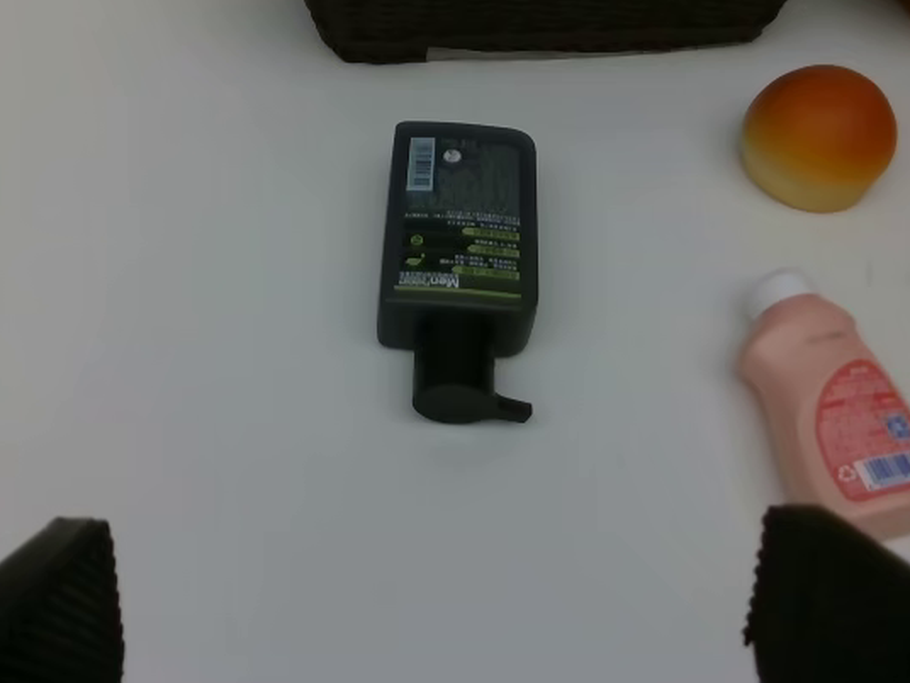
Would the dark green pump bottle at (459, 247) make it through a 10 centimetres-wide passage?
Yes
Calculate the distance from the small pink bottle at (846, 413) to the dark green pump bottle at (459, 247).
Around 15.9 centimetres
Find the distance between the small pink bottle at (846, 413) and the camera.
Around 38.5 centimetres
